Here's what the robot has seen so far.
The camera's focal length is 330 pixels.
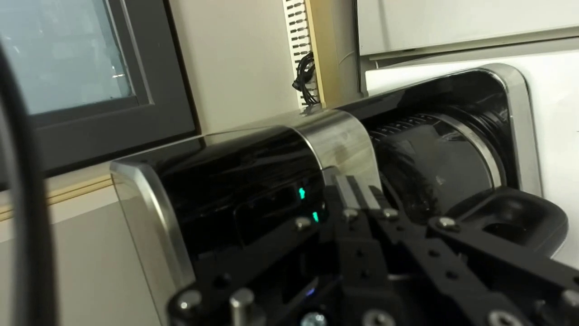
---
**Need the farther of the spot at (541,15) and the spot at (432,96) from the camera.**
The spot at (541,15).

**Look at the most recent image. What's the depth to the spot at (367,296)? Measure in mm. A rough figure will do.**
79 mm.

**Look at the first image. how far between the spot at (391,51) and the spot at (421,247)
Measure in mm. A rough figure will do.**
557 mm.

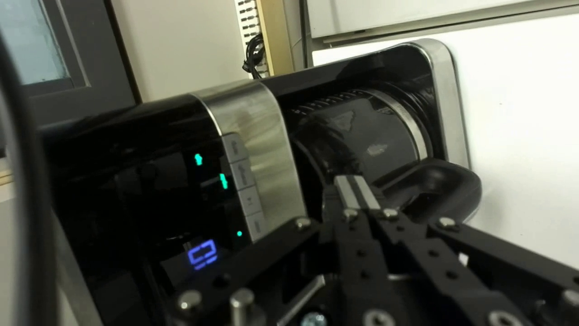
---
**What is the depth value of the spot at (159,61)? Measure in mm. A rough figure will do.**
515 mm.

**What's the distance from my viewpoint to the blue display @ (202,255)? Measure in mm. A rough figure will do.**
175 mm.

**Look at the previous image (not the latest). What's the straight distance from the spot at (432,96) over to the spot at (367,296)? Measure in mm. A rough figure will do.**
299 mm.

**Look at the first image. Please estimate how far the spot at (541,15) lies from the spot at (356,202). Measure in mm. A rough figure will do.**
424 mm.

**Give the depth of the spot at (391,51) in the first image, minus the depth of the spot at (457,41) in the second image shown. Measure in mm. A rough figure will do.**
275 mm.

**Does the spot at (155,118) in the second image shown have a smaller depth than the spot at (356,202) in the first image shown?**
Nope.

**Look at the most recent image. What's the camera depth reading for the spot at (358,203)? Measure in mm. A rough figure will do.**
141 mm.

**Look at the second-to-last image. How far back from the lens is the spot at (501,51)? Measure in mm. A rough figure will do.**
444 mm.

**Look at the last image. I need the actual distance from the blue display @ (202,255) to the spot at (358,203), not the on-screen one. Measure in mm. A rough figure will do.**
89 mm.

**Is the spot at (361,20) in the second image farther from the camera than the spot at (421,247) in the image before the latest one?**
Yep.

